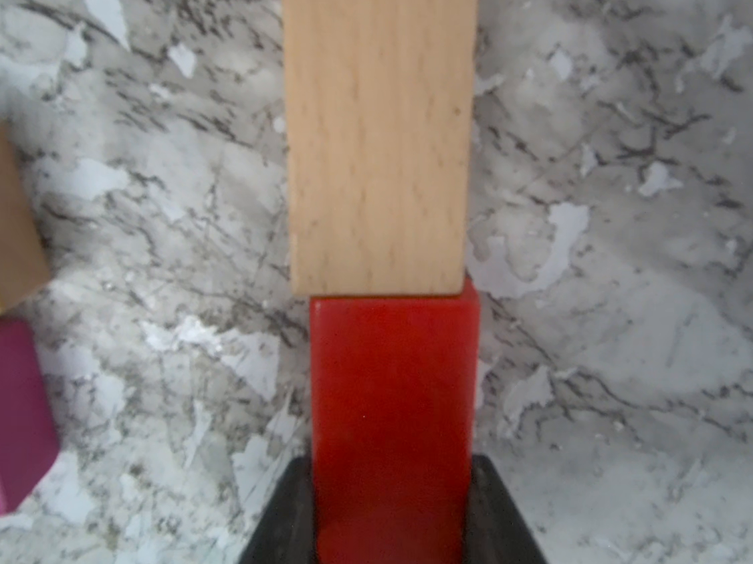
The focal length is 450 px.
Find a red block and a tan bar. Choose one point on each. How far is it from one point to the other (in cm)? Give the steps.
Red block: pixel (393, 430), depth ~ 8.0 cm
Tan bar: pixel (382, 62), depth ~ 6.8 cm
Offset in the image plane ~ 5.7 cm
Depth offset = 8.0 - 6.8 = 1.2 cm
Straight-line distance = sqrt(offset in the image plane**2 + depth offset**2) = sqrt(5.7**2 + 1.2**2) = 5.8 cm
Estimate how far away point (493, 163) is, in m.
0.087
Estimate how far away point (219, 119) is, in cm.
8.1
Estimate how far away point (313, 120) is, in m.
0.069
